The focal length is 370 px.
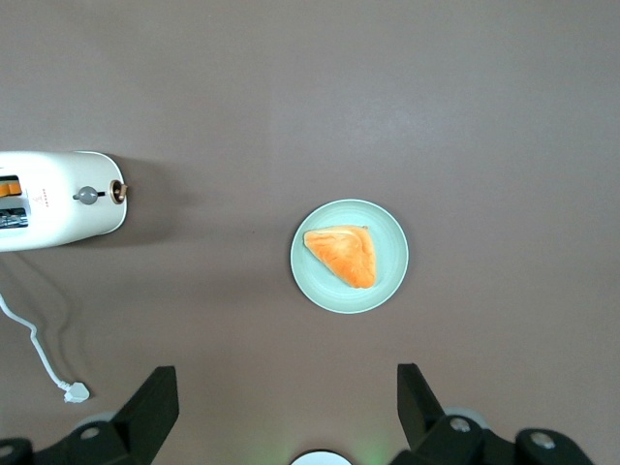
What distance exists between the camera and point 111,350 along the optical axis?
682mm

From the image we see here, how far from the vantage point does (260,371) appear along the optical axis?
0.692 metres

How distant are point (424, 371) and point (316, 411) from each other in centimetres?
21.8

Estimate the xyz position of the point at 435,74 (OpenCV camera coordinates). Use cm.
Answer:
(19.8, -26.1, 60.6)

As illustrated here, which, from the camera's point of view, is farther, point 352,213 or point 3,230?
point 352,213

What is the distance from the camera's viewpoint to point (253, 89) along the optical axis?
60.7cm

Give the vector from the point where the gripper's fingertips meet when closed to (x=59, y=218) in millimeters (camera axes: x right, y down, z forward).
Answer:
(-322, -73, 326)

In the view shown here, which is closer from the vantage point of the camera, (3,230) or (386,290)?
(3,230)

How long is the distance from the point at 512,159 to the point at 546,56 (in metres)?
0.170

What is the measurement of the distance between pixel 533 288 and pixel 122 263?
28.96 inches

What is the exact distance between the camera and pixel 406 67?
0.604 metres

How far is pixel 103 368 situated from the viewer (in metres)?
0.688

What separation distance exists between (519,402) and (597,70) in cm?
60.5

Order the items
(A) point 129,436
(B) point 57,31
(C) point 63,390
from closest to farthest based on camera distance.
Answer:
(A) point 129,436, (B) point 57,31, (C) point 63,390

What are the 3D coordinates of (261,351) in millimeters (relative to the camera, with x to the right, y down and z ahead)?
(-98, 216, 685)

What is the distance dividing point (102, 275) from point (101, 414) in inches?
10.80

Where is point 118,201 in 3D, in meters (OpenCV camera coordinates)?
(-0.312, -0.050, 0.592)

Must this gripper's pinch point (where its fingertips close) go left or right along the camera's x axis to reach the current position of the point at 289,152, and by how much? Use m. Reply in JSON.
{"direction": "left", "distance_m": 0.032}

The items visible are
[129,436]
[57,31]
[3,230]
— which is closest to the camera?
[129,436]

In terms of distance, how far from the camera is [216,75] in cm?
60.3

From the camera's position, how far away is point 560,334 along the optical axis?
2.251ft

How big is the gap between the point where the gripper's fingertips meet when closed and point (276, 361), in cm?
56.8

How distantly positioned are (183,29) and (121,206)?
302mm

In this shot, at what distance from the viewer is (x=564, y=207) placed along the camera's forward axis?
0.646 m

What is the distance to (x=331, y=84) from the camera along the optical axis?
60.7cm

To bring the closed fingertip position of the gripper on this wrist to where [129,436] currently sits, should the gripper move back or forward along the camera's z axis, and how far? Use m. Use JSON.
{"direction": "back", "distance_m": 0.052}

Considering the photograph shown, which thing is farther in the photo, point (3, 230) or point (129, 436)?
point (3, 230)
